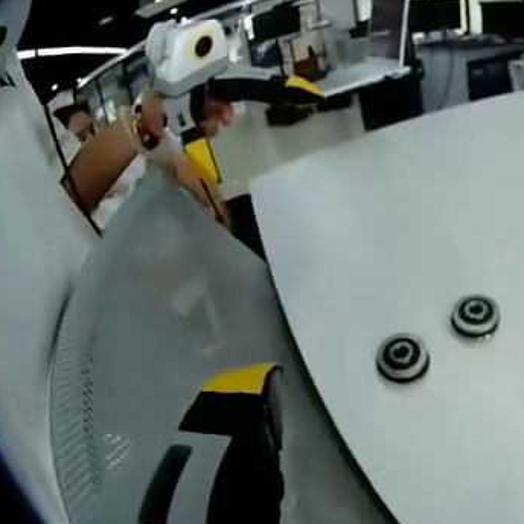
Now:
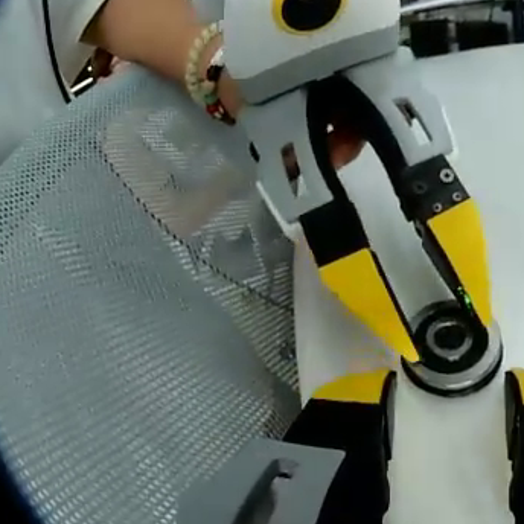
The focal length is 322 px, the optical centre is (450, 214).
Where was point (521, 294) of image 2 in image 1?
[434, 325]
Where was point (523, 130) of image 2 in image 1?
[422, 212]
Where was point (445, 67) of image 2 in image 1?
[356, 152]
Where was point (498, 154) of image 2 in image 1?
[408, 235]
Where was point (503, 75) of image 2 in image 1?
[404, 157]
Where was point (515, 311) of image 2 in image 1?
[432, 335]
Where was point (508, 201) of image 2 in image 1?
[418, 270]
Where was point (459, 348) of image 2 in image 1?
[406, 356]
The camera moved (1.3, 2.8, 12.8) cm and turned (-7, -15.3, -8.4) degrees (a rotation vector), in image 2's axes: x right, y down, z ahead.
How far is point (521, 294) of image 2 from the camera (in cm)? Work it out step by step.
In image 1: (434, 325)
Lens distortion: too large to triangulate
Depth ≈ 15.8 cm
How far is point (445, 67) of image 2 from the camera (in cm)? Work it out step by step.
In image 1: (356, 152)
Lens distortion: too large to triangulate
Depth ≈ 48.8 cm
